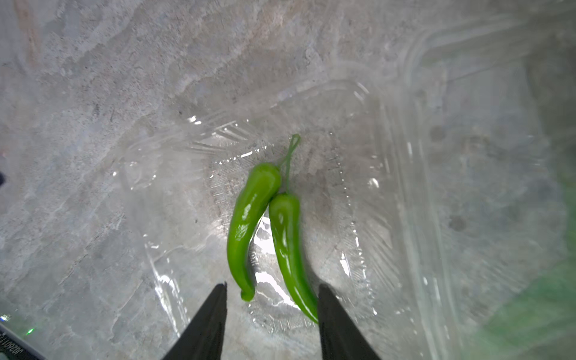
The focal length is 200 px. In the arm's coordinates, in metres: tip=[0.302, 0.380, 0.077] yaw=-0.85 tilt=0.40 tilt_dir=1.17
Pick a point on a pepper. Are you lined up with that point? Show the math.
Pepper: pixel (265, 178)
Going straight down, the gripper lands at: (289, 254)
Gap right in the picture ~ -0.016 m
Gap up in the picture ~ 0.049 m
Picture right, in the arm's axes = (cos(yaw), sin(yaw)) = (cos(-0.85), sin(-0.85)) = (0.660, -0.751)
Picture up, in the arm's axes = (-sin(yaw), cos(yaw)) = (0.751, 0.660)
Move = gap right * picture right + gap up * picture up = -0.016 * (0.660, -0.751) + 0.049 * (0.751, 0.660) = (0.026, 0.044) m
Target = tip + move = (0.302, 0.380) + (0.026, 0.044) = (0.328, 0.424) m
Distance to move = sqrt(0.026**2 + 0.044**2) = 0.051 m
Lined up (within 0.02 m)? 0.051 >= 0.02, so no
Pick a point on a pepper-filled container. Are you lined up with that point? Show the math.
Pepper-filled container: pixel (433, 174)
Going straight down, the gripper lands at: (289, 254)
Gap right in the picture ~ 0.092 m
Gap up in the picture ~ 0.051 m
Picture right, in the arm's axes = (cos(yaw), sin(yaw)) = (cos(-0.85), sin(-0.85)) = (0.660, -0.751)
Picture up, in the arm's axes = (-sin(yaw), cos(yaw)) = (0.751, 0.660)
Move = gap right * picture right + gap up * picture up = 0.092 * (0.660, -0.751) + 0.051 * (0.751, 0.660) = (0.099, -0.035) m
Target = tip + move = (0.302, 0.380) + (0.099, -0.035) = (0.401, 0.345) m
Distance to move = sqrt(0.099**2 + (-0.035)**2) = 0.105 m
Lined up (within 0.02 m)? 0.105 >= 0.02, so no
